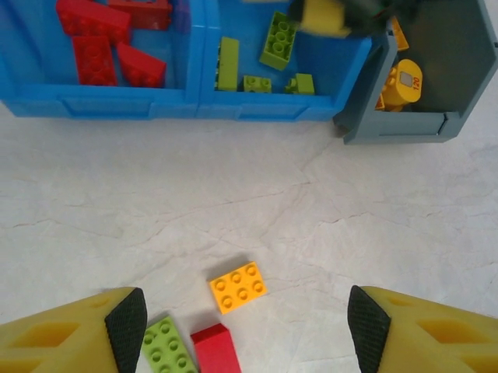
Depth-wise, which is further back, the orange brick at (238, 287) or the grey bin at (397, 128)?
The grey bin.
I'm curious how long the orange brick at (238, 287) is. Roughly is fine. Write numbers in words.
Five centimetres.
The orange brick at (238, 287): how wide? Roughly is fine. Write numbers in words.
Three centimetres.
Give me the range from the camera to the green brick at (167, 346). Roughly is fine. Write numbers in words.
Twenty-six centimetres.
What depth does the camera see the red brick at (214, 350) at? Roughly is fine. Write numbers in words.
Twenty-five centimetres.
